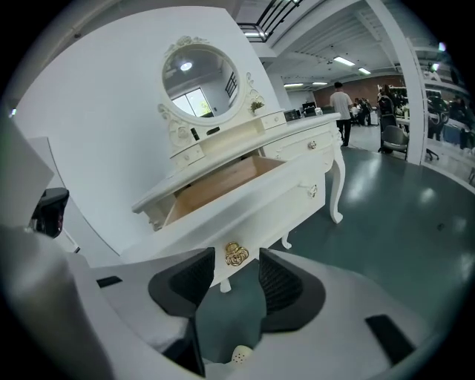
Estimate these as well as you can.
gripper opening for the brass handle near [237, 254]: 3.1cm
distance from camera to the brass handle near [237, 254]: 14.0cm
